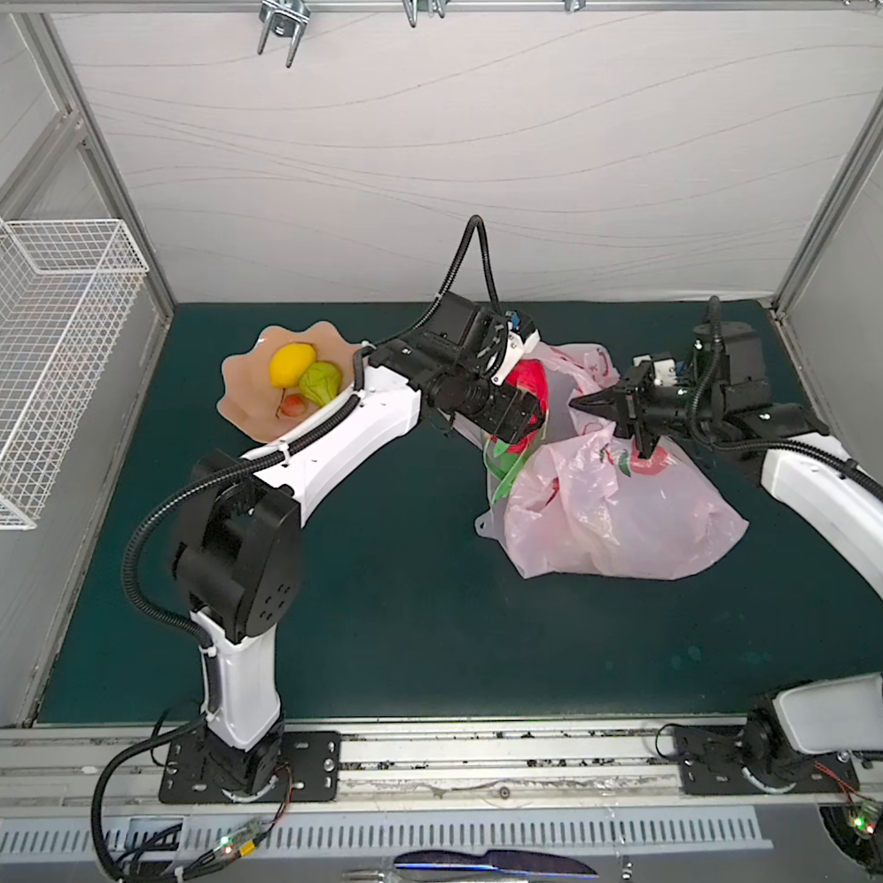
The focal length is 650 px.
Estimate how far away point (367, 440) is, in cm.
57.3
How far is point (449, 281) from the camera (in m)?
0.713
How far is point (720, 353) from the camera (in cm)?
65.4
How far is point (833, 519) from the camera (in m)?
0.535
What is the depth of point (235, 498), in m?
0.523
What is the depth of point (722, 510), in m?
0.812
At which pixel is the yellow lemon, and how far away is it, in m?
(285, 367), 1.084 m
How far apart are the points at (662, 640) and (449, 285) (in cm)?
55.8
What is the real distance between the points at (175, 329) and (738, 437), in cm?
101.6
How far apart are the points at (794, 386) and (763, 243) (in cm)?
26.5
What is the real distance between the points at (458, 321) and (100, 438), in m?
0.733
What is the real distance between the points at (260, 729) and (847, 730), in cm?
53.9
